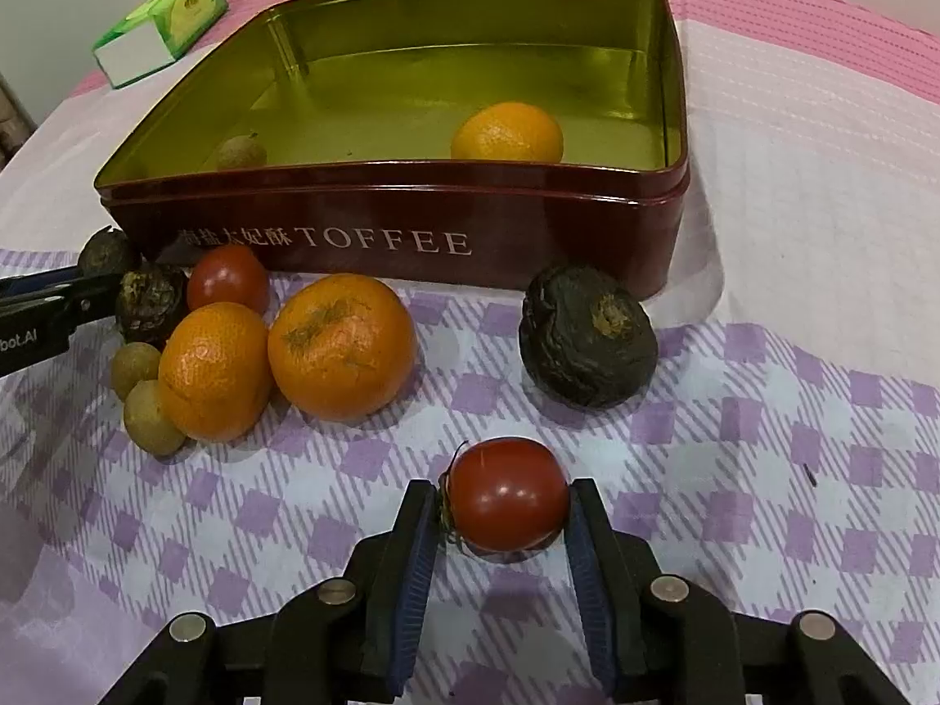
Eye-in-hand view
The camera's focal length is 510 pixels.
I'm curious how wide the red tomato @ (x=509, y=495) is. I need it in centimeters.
My estimate is 2.7 centimeters.
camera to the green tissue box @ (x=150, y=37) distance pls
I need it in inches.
It's about 12.4 inches away.
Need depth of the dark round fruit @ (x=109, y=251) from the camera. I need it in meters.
The depth is 0.176 meters.
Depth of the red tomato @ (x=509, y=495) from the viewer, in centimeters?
10.6 centimeters, roughly.
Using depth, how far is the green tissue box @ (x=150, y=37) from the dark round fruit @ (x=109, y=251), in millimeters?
332 millimeters or so.
